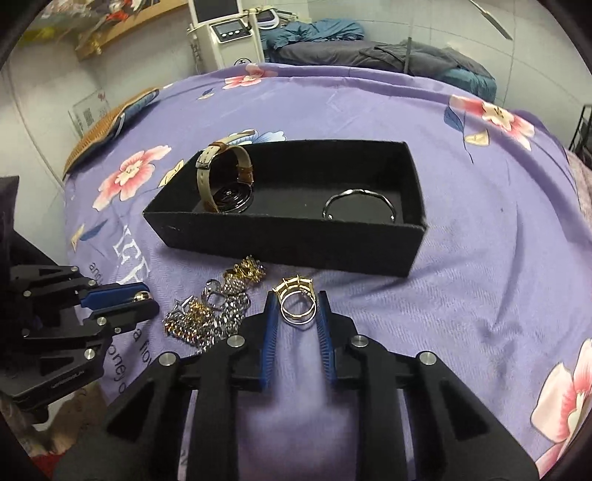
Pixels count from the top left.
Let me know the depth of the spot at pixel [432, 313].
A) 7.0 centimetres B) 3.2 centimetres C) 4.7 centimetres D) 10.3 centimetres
D
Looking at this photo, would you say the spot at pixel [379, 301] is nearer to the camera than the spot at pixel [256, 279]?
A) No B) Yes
B
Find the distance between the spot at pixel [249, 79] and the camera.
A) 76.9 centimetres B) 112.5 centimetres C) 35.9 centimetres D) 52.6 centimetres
D
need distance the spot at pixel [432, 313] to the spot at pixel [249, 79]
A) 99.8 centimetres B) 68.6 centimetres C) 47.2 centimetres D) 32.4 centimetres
B
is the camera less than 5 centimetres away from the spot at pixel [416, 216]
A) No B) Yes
A
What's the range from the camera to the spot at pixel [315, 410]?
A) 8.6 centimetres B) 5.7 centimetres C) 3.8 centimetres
A
